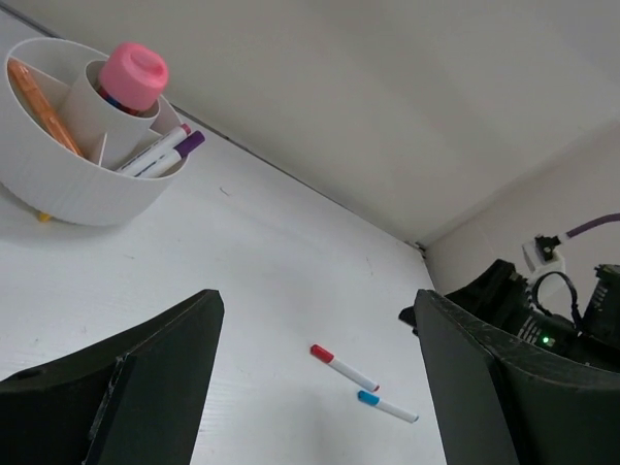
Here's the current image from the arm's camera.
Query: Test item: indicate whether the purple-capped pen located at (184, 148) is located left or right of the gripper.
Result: Left, that's it.
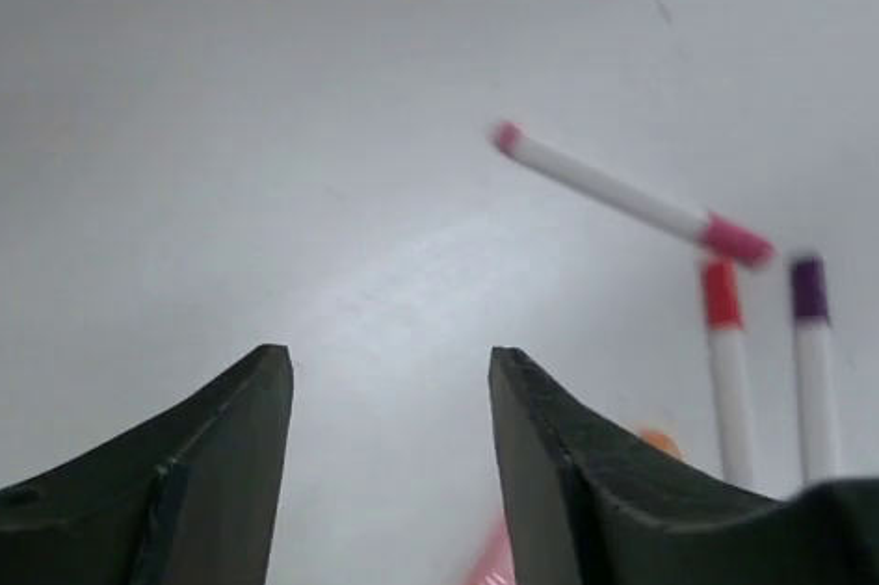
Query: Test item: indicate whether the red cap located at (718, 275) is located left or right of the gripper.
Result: Right, that's it.
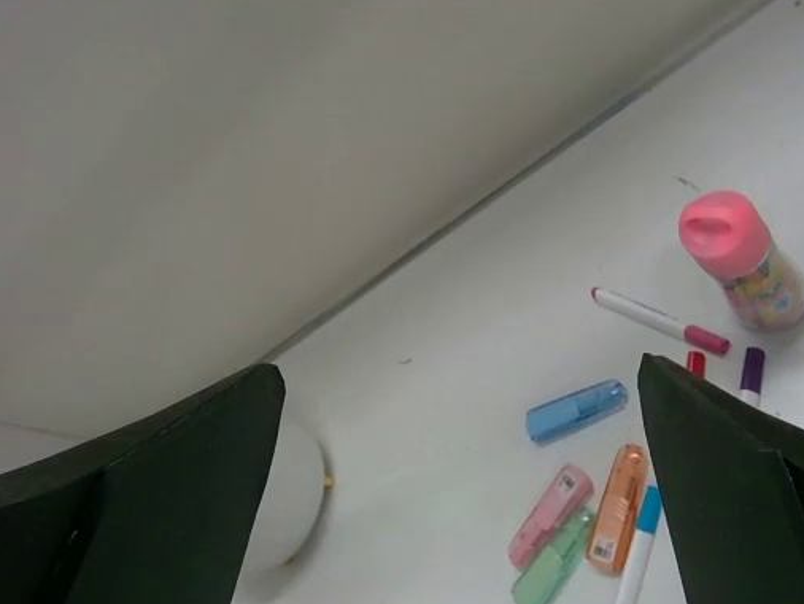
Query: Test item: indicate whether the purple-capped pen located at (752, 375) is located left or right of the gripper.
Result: Right, that's it.
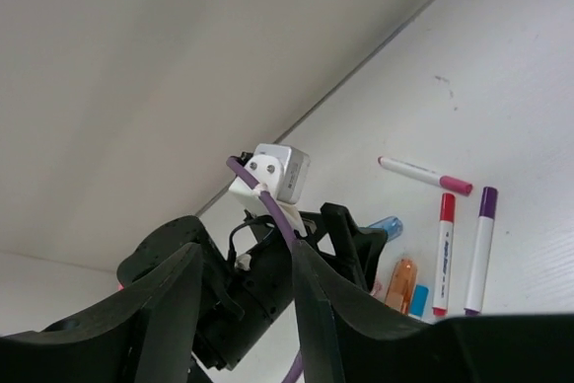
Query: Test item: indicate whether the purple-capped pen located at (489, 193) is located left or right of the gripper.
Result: Right, that's it.
